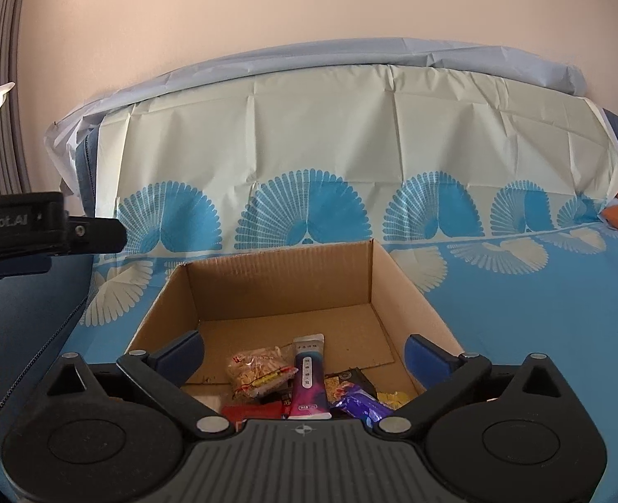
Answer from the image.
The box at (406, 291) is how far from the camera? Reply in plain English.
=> Seen from the camera, the box at (406, 291) lies at a depth of 0.317 m.
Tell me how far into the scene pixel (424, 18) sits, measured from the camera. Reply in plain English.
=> The photo places pixel (424, 18) at a depth of 0.686 m.
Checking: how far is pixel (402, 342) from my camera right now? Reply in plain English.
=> Looking through the camera, pixel (402, 342) is about 0.331 m away.
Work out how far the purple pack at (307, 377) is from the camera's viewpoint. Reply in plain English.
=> The estimated depth of the purple pack at (307, 377) from the camera is 0.302 m.
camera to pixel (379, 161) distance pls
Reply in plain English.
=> The distance between the camera and pixel (379, 161) comes out to 0.644 m.
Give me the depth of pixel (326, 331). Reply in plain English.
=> The distance between the lens and pixel (326, 331) is 0.408 m.
